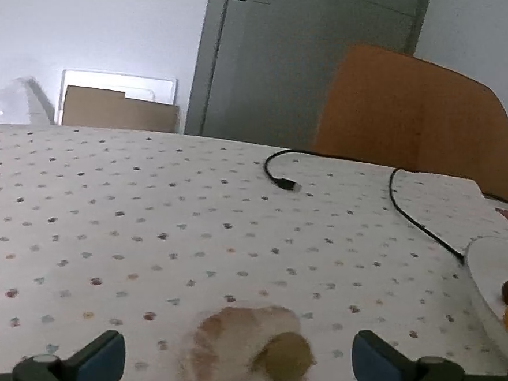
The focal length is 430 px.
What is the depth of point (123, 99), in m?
1.53
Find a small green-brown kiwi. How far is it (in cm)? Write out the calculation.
Pixel: (288, 358)
Opposite edges: (269, 375), (305, 339)
Apparent size = √((305 - 269)² + (375 - 339)²) = 51 px
True size ≈ 2.8 cm
Depth = focal length · true size / apparent size = 430 · 2.8 / 51 = 23.6 cm
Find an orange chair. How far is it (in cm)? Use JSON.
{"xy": [418, 120], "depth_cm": 76.2}
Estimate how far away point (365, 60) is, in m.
0.70
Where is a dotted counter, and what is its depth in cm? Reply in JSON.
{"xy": [71, 243], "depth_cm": 29.3}
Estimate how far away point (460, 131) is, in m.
0.76
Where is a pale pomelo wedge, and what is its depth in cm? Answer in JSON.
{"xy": [228, 358], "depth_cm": 22.0}
